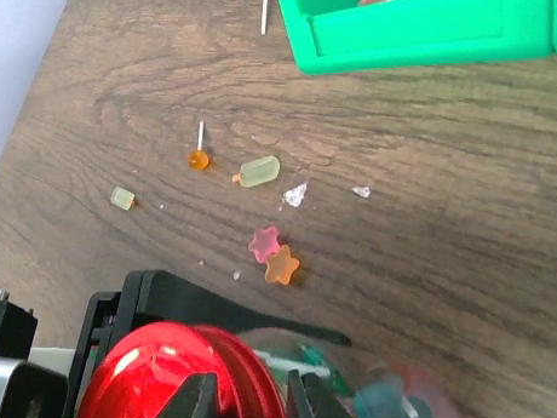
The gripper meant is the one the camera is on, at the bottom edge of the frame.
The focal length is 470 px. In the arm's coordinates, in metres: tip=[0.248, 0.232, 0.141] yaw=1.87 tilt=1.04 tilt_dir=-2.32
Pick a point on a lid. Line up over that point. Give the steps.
Lid: at (127, 398)
Spot straight below the gripper: (251, 400)
Offset right in the image ≈ -0.038 m
Offset up in the image ≈ 0.001 m
Image right, in the arm's axes = (cos(yaw), sin(yaw)) = (cos(1.87), sin(1.87)) = (-0.295, 0.956)
Image up, in the arm's axes = (-sin(yaw), cos(yaw)) = (-0.956, -0.295)
Move = offset right × image right + offset up × image up = -0.038 × (-0.295, 0.956) + 0.001 × (-0.956, -0.295) = (0.010, -0.037) m
Goal = tip + move = (0.248, 0.232) + (0.010, -0.037) = (0.258, 0.195) m
Length of the move = √(0.010² + (-0.037)²) = 0.038 m
Lined up already (within 0.02 m)? 0.038 ≥ 0.02, so no
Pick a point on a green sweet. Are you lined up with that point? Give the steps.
Green sweet: at (259, 169)
Spot straight below the gripper: (251, 400)
Offset right in the image ≈ -0.093 m
Offset up in the image ≈ 0.143 m
Image right, in the arm's axes = (cos(yaw), sin(yaw)) = (cos(1.87), sin(1.87)) = (-0.295, 0.956)
Image up, in the arm's axes = (-sin(yaw), cos(yaw)) = (-0.956, -0.295)
Move = offset right × image right + offset up × image up = -0.093 × (-0.295, 0.956) + 0.143 × (-0.956, -0.295) = (-0.109, -0.131) m
Goal = tip + move = (0.248, 0.232) + (-0.109, -0.131) = (0.139, 0.101) m
Length of the move = √((-0.109)² + (-0.131)²) = 0.170 m
Lined up (within 0.02 m)? 0.170 ≥ 0.02, so no
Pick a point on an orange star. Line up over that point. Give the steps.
Orange star: at (282, 264)
Spot straight below the gripper: (251, 400)
Offset right in the image ≈ -0.079 m (as if seen from straight overhead; perspective puts the point's pixel right of the landing spot)
Offset up in the image ≈ 0.079 m
Image right, in the arm's axes = (cos(yaw), sin(yaw)) = (cos(1.87), sin(1.87)) = (-0.295, 0.956)
Image up, in the arm's axes = (-sin(yaw), cos(yaw)) = (-0.956, -0.295)
Move = offset right × image right + offset up × image up = -0.079 × (-0.295, 0.956) + 0.079 × (-0.956, -0.295) = (-0.052, -0.099) m
Goal = tip + move = (0.248, 0.232) + (-0.052, -0.099) = (0.196, 0.133) m
Length of the move = √((-0.052)² + (-0.099)²) = 0.112 m
Lined up already (within 0.02 m)? 0.112 ≥ 0.02, so no
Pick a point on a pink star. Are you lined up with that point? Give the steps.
Pink star: at (268, 239)
Spot straight below the gripper: (251, 400)
Offset right in the image ≈ -0.089 m (as if seen from straight overhead; perspective puts the point's pixel right of the landing spot)
Offset up in the image ≈ 0.096 m
Image right, in the arm's axes = (cos(yaw), sin(yaw)) = (cos(1.87), sin(1.87)) = (-0.295, 0.956)
Image up, in the arm's axes = (-sin(yaw), cos(yaw)) = (-0.956, -0.295)
Move = offset right × image right + offset up × image up = -0.089 × (-0.295, 0.956) + 0.096 × (-0.956, -0.295) = (-0.066, -0.113) m
Goal = tip + move = (0.248, 0.232) + (-0.066, -0.113) = (0.182, 0.119) m
Length of the move = √((-0.066)² + (-0.113)²) = 0.131 m
Lined up (within 0.02 m)? 0.131 ≥ 0.02, so no
